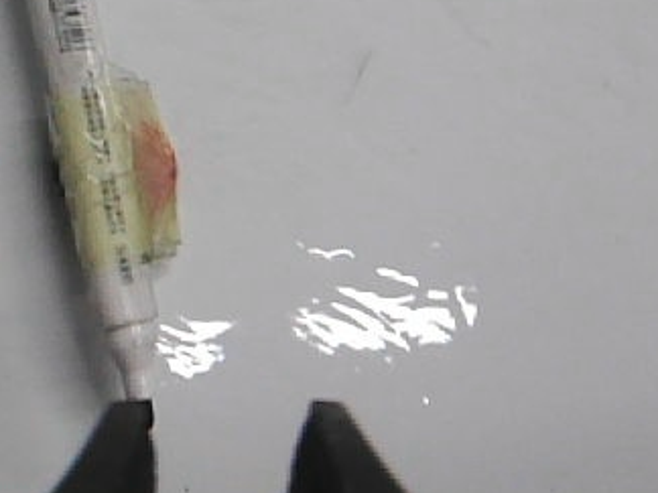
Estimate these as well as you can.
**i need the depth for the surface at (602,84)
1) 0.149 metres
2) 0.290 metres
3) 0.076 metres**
2) 0.290 metres

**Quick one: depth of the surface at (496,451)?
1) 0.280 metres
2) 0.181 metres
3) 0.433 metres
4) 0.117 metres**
1) 0.280 metres

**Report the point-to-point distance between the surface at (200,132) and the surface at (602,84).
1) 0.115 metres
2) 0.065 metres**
1) 0.115 metres

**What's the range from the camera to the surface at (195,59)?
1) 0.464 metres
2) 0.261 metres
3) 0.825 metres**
2) 0.261 metres

